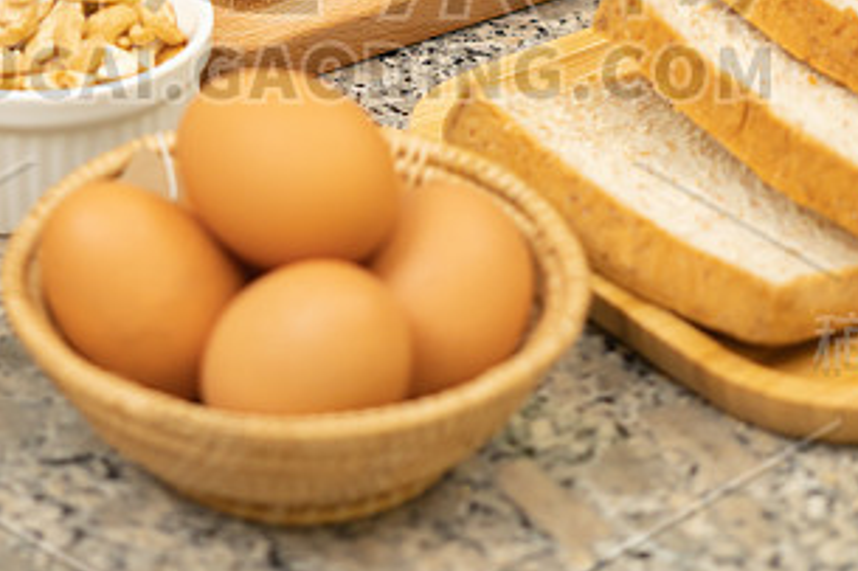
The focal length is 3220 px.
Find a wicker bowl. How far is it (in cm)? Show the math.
Pixel: (310, 443)
Endpoints: (74, 403), (580, 330)
Apparent span = sqrt((580 - 74)**2 + (403 - 330)**2) = 511 px
Real span ~ 12.9 cm
Depth = focal length * real span / apparent span = 3220 * 12.9 / 511 = 81.3 cm
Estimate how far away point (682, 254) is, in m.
0.892
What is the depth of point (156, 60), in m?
0.959
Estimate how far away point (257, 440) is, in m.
0.797
